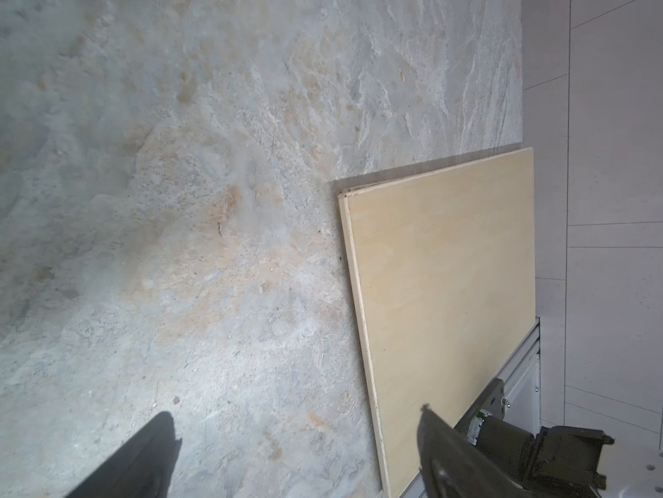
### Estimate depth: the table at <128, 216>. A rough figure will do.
14 centimeters

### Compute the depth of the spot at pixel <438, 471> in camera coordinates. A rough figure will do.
8 centimeters

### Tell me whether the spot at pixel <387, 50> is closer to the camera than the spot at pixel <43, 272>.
Nope

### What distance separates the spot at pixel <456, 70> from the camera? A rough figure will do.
35 centimeters

